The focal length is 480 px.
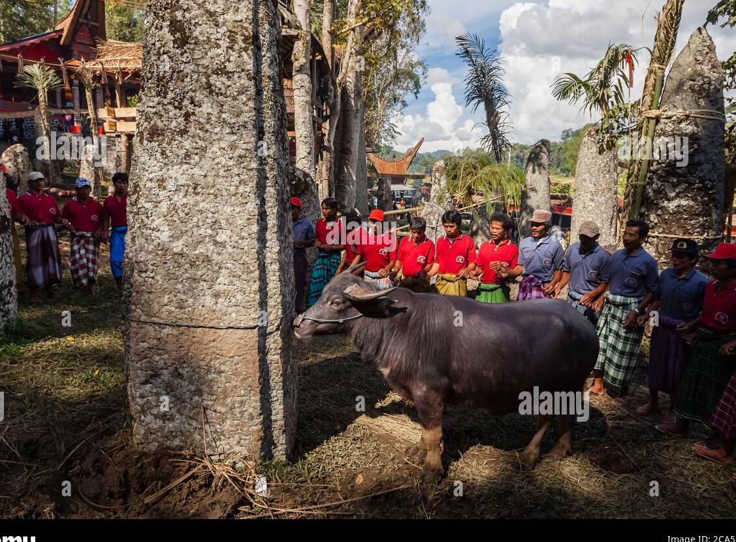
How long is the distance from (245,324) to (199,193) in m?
1.06

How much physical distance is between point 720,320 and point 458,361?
7.98 ft

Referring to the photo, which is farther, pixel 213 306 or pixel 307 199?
pixel 307 199

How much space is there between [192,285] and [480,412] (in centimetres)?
291

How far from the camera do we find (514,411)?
14.3 ft

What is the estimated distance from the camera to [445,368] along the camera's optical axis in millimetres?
4135

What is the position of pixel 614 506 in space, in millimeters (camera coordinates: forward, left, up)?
(3810, -1940, -1849)

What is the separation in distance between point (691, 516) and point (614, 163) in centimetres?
1141

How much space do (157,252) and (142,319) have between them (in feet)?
1.79

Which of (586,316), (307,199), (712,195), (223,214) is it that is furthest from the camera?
(307,199)

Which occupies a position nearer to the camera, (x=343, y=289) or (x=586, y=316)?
(x=343, y=289)

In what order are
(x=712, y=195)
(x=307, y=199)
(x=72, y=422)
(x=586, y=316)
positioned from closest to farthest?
(x=72, y=422) → (x=586, y=316) → (x=712, y=195) → (x=307, y=199)

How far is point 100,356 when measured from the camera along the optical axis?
5.78 m

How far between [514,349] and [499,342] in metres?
0.14

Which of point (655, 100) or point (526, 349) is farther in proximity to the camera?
point (655, 100)

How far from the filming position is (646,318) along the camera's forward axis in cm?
524

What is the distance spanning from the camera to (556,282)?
593 centimetres

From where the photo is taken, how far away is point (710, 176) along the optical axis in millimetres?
7286

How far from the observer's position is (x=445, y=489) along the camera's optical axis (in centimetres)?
390

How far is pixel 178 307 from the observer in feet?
12.1

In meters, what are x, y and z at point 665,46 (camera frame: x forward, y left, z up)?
(7.34, -4.55, 3.43)

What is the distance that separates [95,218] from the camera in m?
7.95

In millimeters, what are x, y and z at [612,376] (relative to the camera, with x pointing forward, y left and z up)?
(5579, -2828, -1222)
